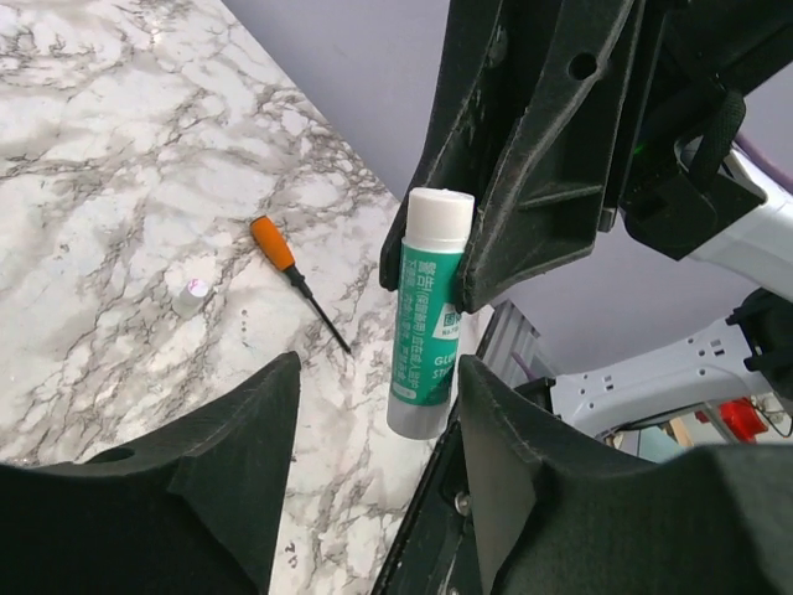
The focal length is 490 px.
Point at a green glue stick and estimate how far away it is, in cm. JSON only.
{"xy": [439, 213], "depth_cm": 12.7}
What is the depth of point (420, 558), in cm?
50.9
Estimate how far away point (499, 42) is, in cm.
15.9
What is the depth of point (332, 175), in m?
0.711
